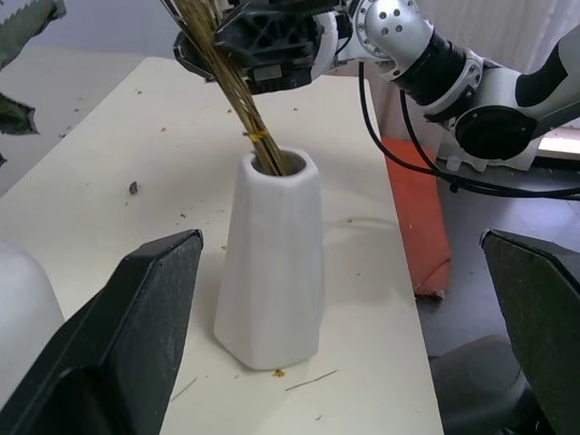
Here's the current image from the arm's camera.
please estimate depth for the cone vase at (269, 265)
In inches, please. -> It's about 9.2 inches away.
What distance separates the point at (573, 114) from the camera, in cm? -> Depth: 32.1 centimeters.
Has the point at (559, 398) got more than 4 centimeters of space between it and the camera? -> Yes
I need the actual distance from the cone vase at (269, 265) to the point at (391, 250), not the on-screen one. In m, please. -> Around 0.177 meters.
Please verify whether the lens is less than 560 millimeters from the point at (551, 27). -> No
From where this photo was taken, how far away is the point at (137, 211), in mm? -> I'd say 398 millimeters.
